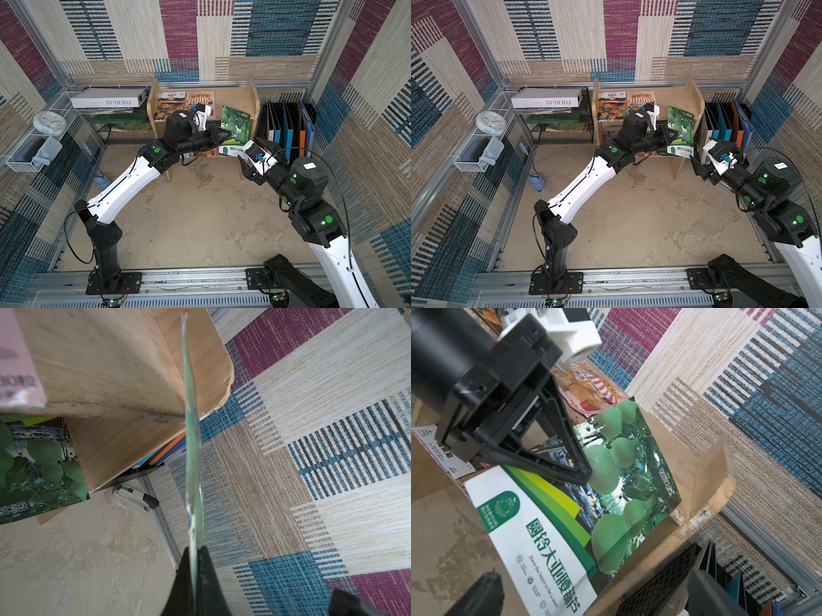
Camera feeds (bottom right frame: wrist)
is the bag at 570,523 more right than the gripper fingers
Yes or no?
No
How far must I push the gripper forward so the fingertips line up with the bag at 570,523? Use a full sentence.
In the pointing direction, the distance still to close between the jaws and the bag at 570,523 is 3.1 inches.
